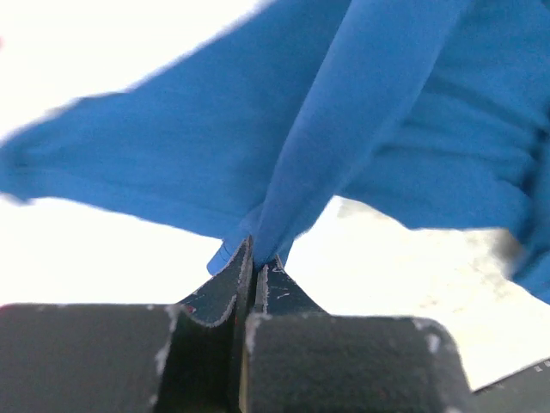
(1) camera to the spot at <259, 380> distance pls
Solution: Approximately 30 mm.
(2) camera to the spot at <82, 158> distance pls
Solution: Approximately 264 mm.
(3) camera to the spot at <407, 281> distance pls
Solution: Approximately 305 mm.
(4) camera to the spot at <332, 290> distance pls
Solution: Approximately 305 mm.
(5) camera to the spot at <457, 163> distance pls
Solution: Approximately 265 mm.
